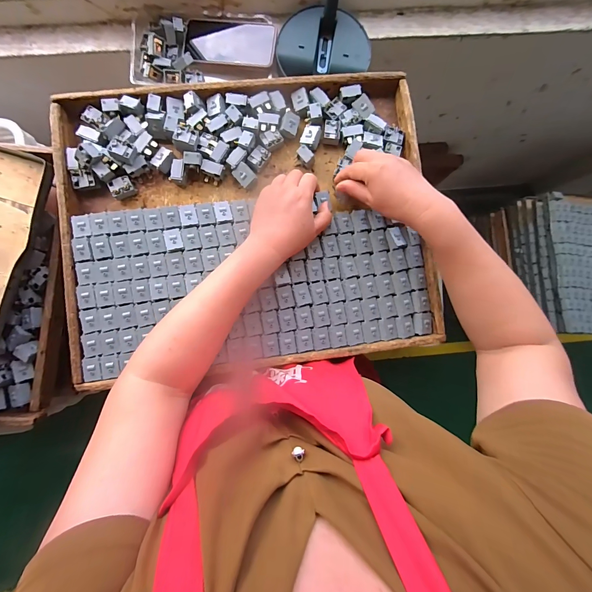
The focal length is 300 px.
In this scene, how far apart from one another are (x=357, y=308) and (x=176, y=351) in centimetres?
23.8

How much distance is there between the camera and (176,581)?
7.06 inches

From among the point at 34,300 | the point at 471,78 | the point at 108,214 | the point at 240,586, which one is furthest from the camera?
the point at 471,78

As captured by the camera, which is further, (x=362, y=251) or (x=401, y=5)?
(x=401, y=5)

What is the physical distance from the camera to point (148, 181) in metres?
0.431

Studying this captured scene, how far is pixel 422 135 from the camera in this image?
2.931 ft

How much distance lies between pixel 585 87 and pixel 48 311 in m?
1.236

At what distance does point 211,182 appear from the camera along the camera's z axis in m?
0.435

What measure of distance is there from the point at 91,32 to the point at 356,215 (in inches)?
22.81

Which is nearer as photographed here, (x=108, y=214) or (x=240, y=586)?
(x=240, y=586)

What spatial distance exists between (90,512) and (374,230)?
411 mm

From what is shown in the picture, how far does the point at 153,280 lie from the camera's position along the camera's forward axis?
40.5 centimetres

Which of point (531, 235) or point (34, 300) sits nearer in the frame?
point (34, 300)

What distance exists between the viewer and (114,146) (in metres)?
0.388

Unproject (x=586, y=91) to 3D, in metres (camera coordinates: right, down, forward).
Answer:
(0.735, -0.519, 0.745)

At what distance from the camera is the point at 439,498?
0.212m

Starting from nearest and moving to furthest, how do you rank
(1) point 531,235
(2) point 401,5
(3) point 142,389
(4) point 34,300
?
(3) point 142,389 < (4) point 34,300 < (2) point 401,5 < (1) point 531,235

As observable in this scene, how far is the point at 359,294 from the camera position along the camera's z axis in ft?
1.383

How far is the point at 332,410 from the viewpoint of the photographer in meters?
0.288

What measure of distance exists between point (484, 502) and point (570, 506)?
0.054 m

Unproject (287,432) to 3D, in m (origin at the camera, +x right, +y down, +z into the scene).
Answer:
(-0.007, 0.120, 0.270)

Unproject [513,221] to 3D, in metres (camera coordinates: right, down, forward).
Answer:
(0.739, -0.256, 1.016)

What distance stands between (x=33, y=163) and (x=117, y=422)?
0.398m
